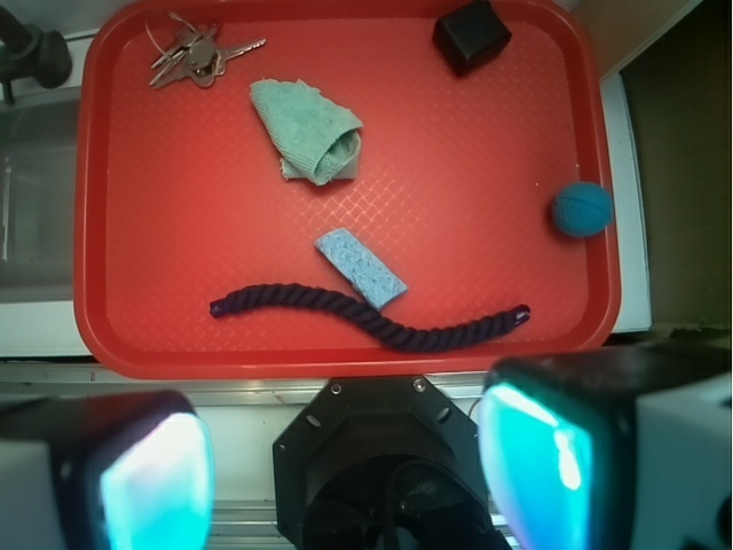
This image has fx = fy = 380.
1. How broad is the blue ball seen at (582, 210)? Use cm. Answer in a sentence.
For the blue ball seen at (582, 210), the width is 4.5 centimetres.
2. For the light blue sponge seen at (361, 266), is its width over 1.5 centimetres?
yes
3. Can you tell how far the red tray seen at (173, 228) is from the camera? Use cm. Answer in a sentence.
From where the picture was taken, the red tray seen at (173, 228) is about 30.9 centimetres away.
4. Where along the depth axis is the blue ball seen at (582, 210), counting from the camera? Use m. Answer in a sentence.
Along the camera's viewing axis, the blue ball seen at (582, 210) is 0.286 metres out.
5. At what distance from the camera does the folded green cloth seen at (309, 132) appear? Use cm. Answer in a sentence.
In this image, the depth of the folded green cloth seen at (309, 132) is roughly 29.2 centimetres.
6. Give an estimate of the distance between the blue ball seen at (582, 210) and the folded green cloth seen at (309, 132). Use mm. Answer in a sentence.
As the crow flies, the blue ball seen at (582, 210) to the folded green cloth seen at (309, 132) is 221 millimetres.
